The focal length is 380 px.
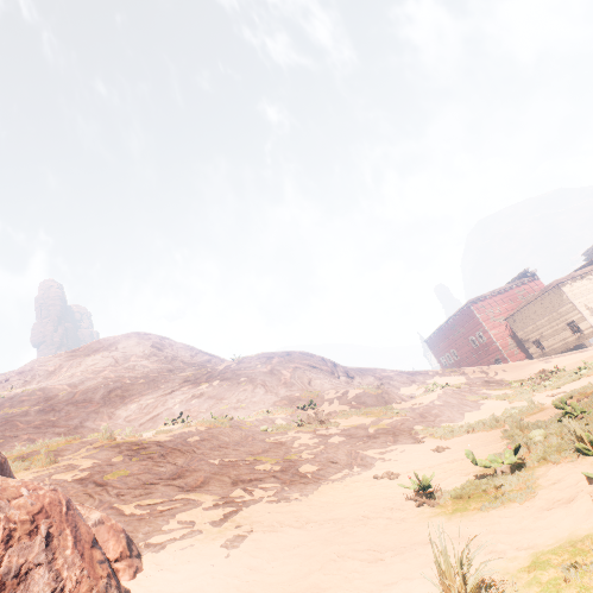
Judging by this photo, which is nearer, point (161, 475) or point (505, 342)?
point (161, 475)

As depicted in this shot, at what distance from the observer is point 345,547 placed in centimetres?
482

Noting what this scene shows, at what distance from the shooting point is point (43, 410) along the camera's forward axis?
22.2 meters

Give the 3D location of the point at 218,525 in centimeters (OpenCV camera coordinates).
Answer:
(-134, 383, 647)

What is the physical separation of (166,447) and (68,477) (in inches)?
106

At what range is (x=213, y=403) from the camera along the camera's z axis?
21359 millimetres

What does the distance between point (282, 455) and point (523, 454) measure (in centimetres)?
618

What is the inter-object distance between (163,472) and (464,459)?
663 centimetres

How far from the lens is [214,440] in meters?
11.4

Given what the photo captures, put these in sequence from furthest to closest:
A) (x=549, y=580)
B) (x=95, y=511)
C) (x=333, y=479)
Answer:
(x=333, y=479), (x=95, y=511), (x=549, y=580)

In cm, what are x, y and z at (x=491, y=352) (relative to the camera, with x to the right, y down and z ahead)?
(2610, 757, 5423)

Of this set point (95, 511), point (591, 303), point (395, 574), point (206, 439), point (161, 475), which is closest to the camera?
point (395, 574)

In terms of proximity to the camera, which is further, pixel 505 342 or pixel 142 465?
pixel 505 342

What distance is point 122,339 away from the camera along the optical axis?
4195cm

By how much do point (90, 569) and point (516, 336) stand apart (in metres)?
58.3

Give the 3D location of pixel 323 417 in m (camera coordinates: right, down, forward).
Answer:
(1.00, 4.80, 15.43)

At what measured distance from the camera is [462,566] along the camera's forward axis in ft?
9.13

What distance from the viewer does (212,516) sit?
683 centimetres

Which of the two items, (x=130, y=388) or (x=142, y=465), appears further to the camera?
(x=130, y=388)

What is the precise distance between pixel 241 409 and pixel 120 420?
7401 mm

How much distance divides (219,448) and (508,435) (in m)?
7.23

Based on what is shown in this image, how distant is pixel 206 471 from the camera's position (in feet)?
29.7

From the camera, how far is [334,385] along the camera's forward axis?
81.7ft
